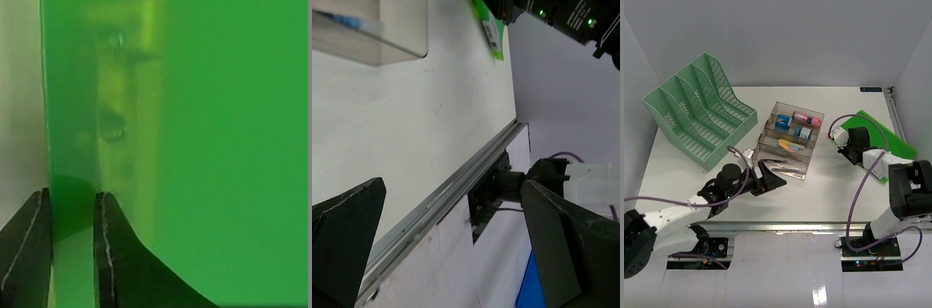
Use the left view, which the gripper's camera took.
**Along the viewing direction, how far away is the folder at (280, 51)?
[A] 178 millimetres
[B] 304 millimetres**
[A] 178 millimetres

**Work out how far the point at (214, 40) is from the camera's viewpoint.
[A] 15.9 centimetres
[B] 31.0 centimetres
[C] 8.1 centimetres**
[A] 15.9 centimetres

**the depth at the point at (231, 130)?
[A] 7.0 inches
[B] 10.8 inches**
[A] 7.0 inches

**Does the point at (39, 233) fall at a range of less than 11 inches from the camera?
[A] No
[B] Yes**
[B] Yes

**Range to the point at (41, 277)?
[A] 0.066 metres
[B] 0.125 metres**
[B] 0.125 metres

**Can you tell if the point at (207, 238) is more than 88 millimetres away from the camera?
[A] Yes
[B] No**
[A] Yes

